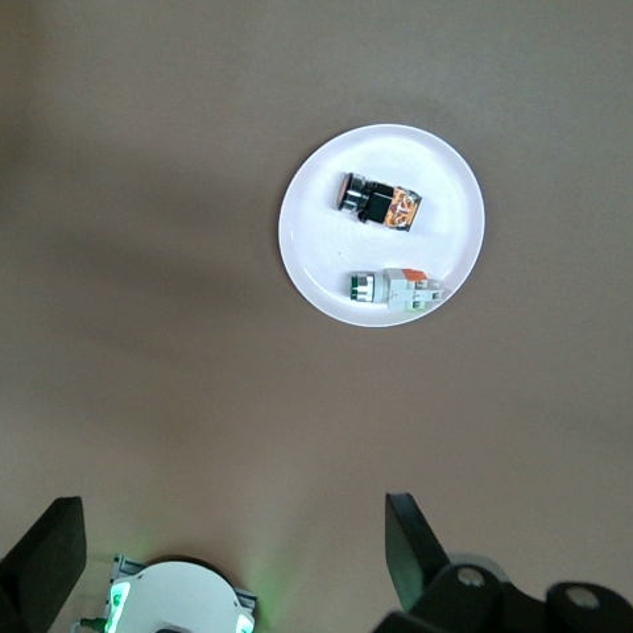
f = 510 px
<question>how far to the white plate seen at 325,243 from gripper tips in each direction
(in inches)</question>
<answer>Right by 2.7 in, up by 3.7 in, forward by 13.0 in.</answer>
